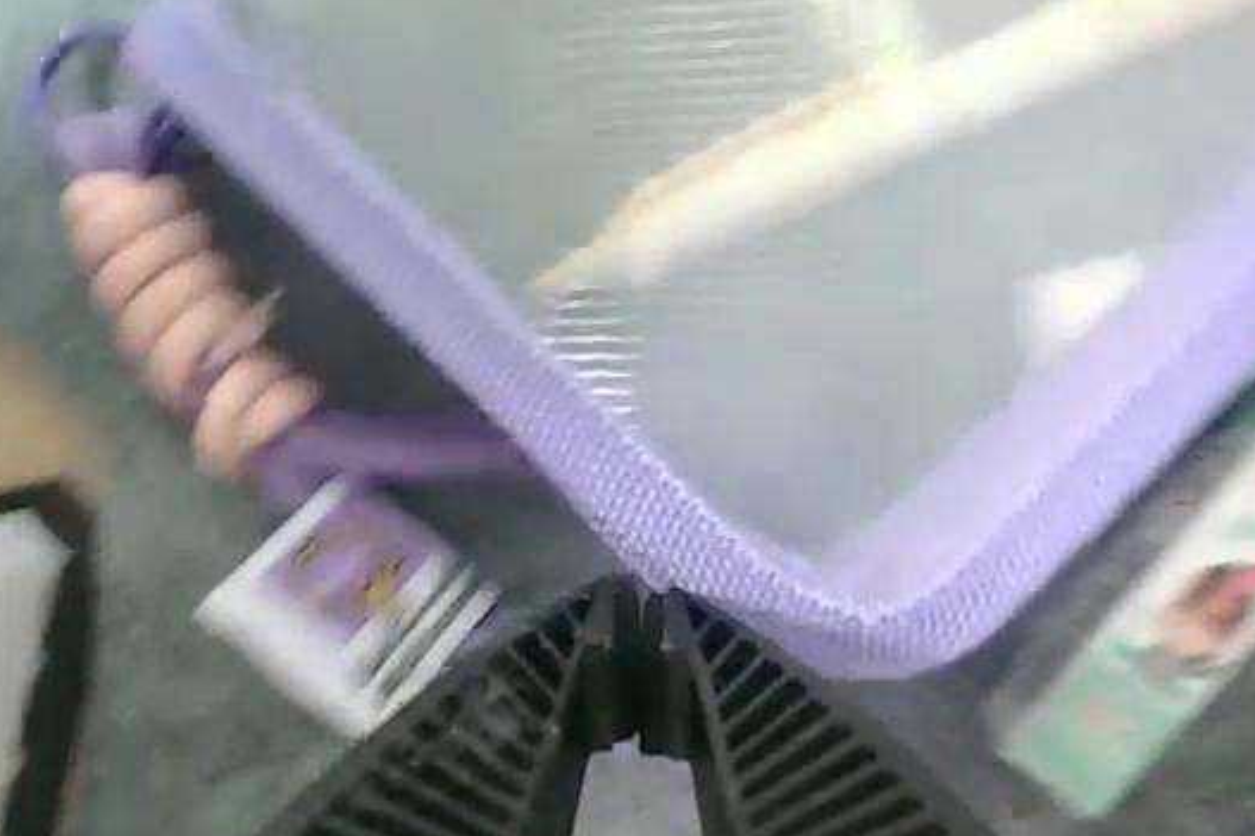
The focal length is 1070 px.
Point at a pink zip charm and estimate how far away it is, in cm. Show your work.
Location: (172, 322)
Edges: (90, 174), (279, 440)
Apparent size = √((279 − 90)² + (440 − 174)²) = 326 px
Physical size ≈ 4.8 cm
Distance from the camera = focal length × physical size / apparent size = 1070 × 4.8 / 326 = 15.8 cm
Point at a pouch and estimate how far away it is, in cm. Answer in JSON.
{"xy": [756, 153], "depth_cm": 15.3}
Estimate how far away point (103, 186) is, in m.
0.158
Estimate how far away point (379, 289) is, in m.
0.150
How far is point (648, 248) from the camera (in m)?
0.154
